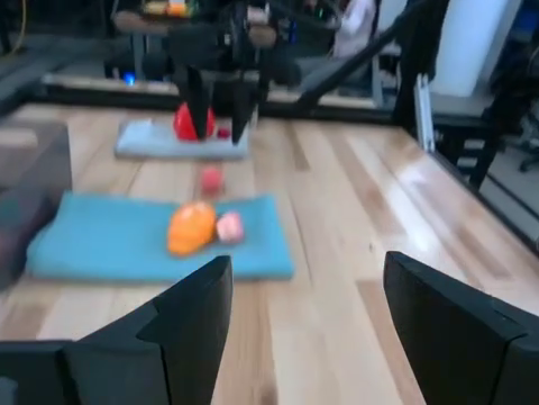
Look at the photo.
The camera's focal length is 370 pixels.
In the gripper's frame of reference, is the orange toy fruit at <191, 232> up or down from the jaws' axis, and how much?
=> Down: 0.086m
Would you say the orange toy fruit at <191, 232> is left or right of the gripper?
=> Left
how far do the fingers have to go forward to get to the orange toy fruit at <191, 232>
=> Approx. 0.220m
